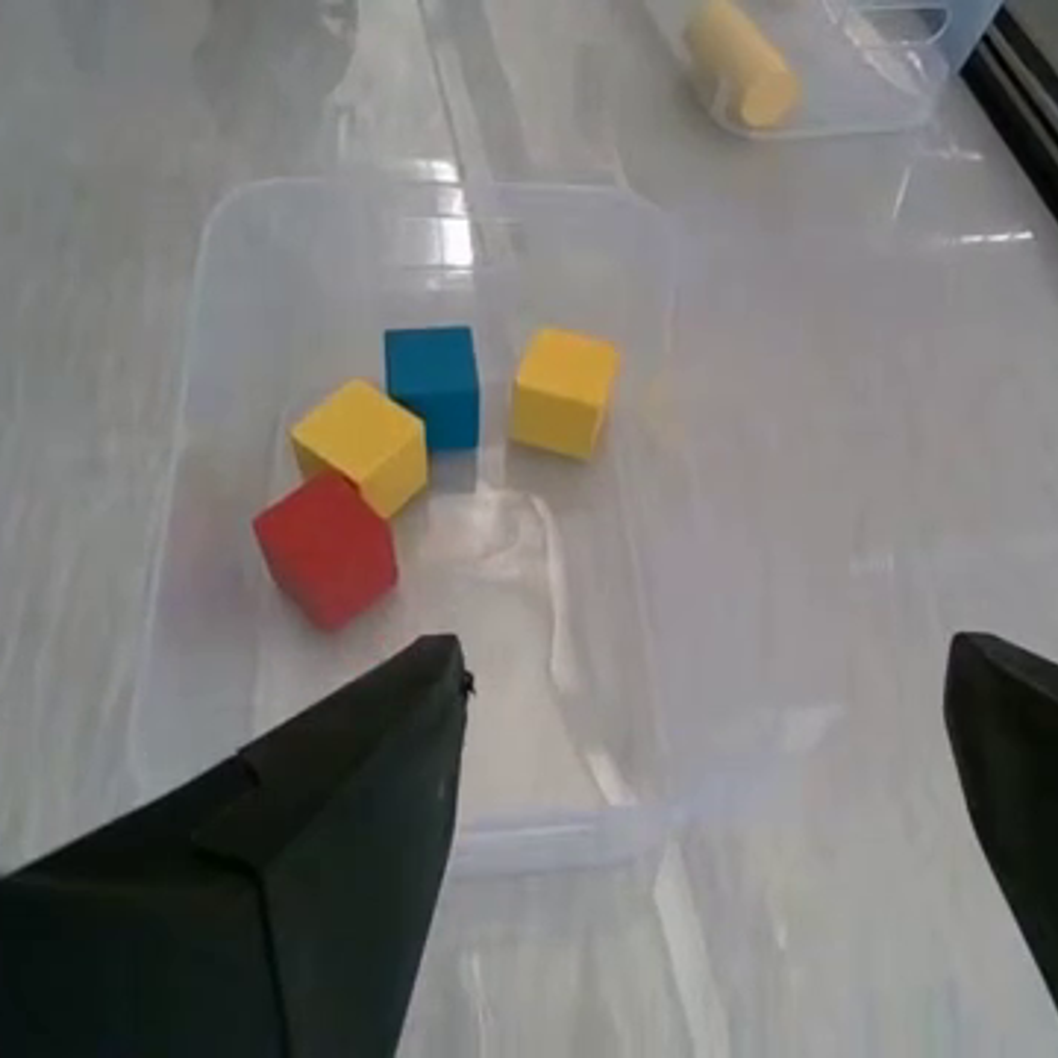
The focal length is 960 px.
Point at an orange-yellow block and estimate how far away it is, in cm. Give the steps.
Pixel: (559, 389)
Opposite edges: (547, 450), (576, 333)
Span in pixels = sqrt((576 - 547)**2 + (450 - 333)**2) = 121 px
True span ~ 4.1 cm
Distance = focal length * true span / span in pixels = 960 * 4.1 / 121 = 32.5 cm
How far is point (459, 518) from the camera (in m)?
0.32
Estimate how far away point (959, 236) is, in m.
0.44
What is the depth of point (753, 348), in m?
0.39
